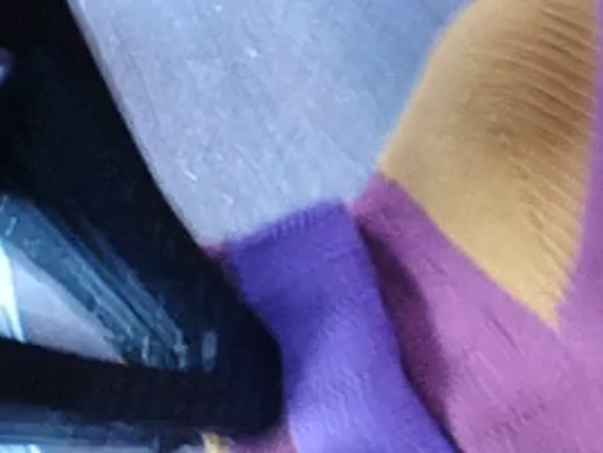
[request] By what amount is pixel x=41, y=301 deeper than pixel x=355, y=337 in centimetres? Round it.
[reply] 18
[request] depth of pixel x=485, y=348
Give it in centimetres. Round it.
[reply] 10
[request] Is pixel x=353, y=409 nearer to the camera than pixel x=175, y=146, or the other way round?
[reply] pixel x=353, y=409
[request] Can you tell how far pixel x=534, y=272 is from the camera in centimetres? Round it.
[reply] 10
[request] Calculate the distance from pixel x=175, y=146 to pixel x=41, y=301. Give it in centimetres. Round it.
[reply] 13
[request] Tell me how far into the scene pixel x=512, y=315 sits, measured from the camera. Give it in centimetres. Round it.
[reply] 10
